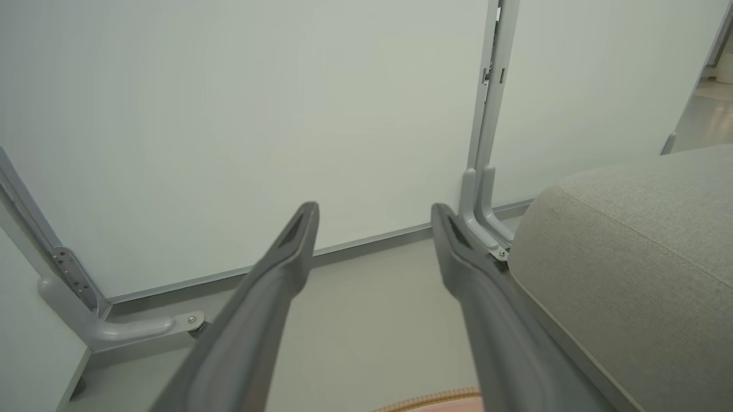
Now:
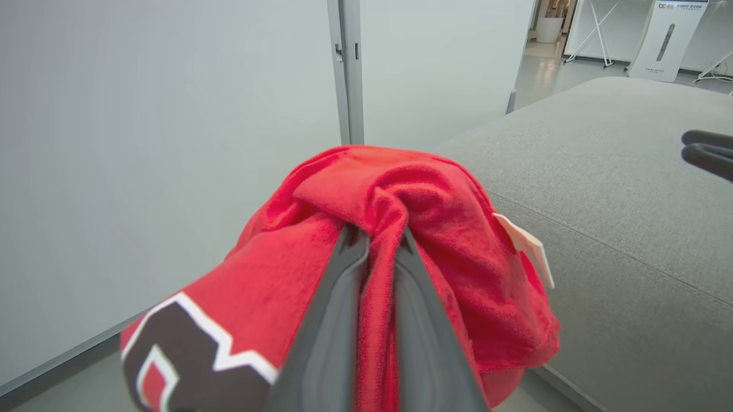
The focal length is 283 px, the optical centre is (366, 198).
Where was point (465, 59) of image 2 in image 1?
[619, 92]
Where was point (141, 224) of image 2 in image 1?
[302, 191]
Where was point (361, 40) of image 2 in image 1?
[508, 67]
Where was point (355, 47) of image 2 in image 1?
[502, 72]
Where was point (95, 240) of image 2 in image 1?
[272, 194]
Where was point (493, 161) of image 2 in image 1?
[635, 196]
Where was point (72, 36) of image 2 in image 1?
[297, 48]
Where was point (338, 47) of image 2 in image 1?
[486, 71]
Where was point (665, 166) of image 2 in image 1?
out of view
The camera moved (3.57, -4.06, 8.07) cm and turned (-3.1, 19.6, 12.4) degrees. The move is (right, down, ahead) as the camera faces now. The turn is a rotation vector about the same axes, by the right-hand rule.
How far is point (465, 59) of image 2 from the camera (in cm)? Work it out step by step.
Same point in image 1: (619, 92)
Lens distortion: too large to triangulate
Depth: about 93.8 cm
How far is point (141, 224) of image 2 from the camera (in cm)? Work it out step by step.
Same point in image 1: (302, 191)
Lens distortion: too large to triangulate
Depth: about 48.1 cm
